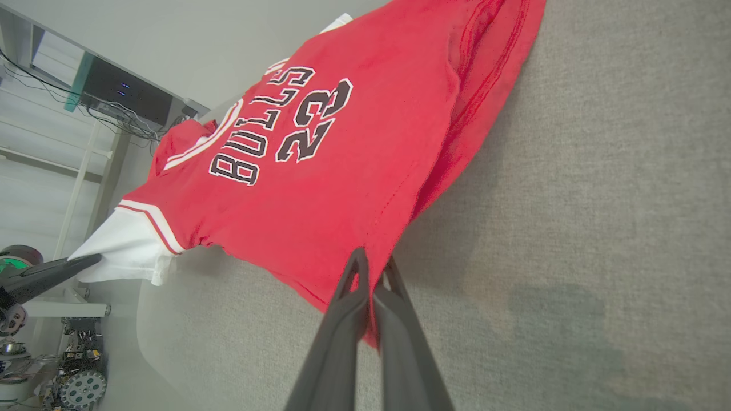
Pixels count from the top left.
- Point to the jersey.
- (320, 148)
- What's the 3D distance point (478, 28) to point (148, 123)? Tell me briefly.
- Close to 2.063 metres.
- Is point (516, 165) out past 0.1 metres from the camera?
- Yes
